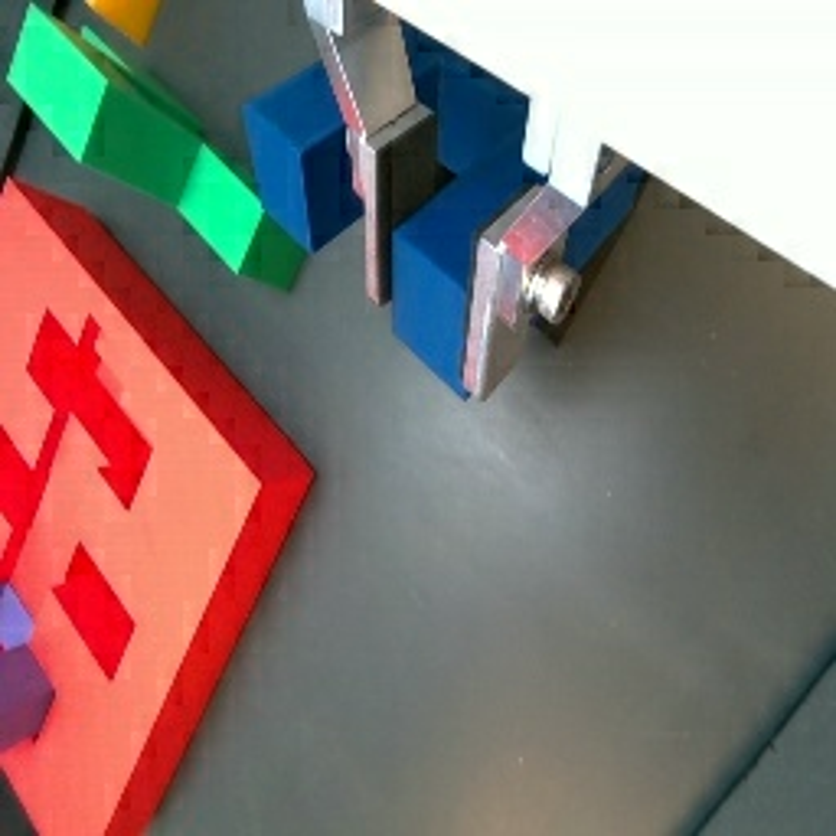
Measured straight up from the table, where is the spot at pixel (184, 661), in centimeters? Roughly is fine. 5
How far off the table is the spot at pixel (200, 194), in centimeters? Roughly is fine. 4
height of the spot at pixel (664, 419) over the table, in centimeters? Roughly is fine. 0
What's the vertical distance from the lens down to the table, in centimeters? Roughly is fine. 26
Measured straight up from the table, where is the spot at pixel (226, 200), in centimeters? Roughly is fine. 4
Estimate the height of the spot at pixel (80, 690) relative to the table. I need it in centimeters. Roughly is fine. 5
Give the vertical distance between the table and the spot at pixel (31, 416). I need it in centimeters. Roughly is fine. 5
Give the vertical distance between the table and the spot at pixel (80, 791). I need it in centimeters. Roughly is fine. 5
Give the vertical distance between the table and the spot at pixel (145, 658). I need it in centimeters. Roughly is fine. 5
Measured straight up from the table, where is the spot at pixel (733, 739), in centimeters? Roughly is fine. 0
